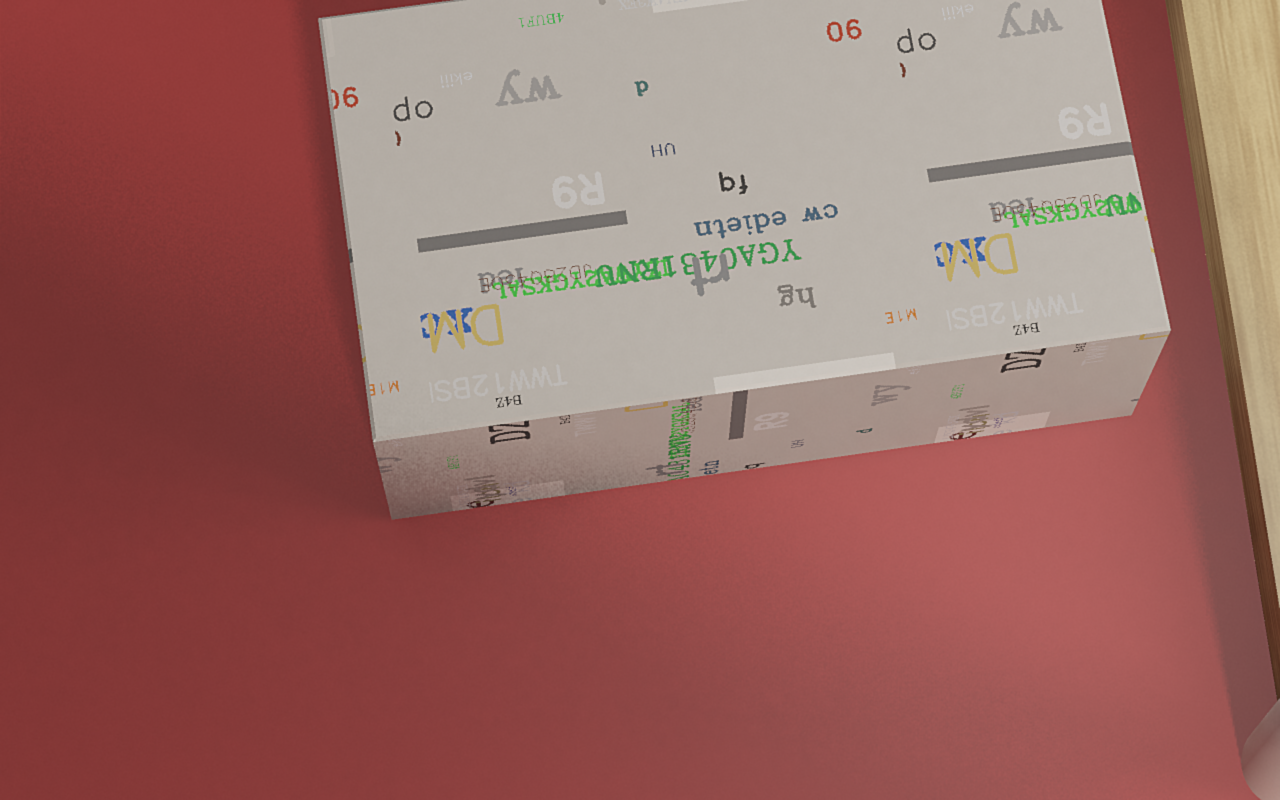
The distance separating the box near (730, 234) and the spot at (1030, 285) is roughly 0.064 meters.
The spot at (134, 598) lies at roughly 0.745 meters from the camera.
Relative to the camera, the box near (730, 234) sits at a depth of 0.709 meters.
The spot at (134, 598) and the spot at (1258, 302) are 0.260 meters apart.
